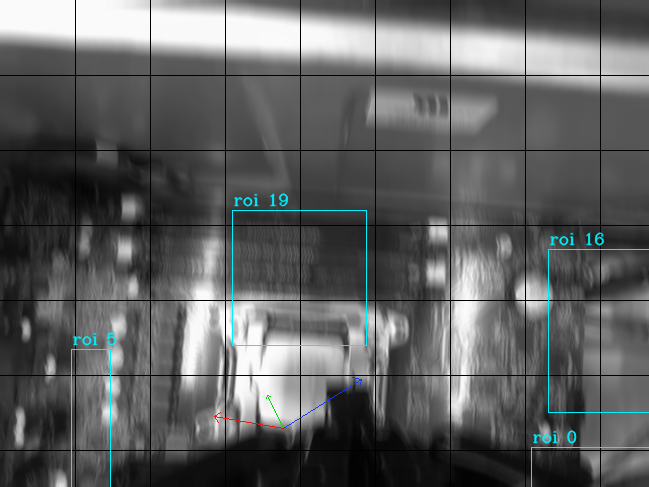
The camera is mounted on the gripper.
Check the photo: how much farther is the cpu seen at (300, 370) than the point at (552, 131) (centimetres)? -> 8.8 cm.
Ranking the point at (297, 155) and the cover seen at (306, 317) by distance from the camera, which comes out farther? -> The cover seen at (306, 317).
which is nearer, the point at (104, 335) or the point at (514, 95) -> The point at (514, 95).
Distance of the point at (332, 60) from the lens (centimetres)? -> 6.1 cm.
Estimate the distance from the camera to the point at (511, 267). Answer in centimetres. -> 20.8 cm.
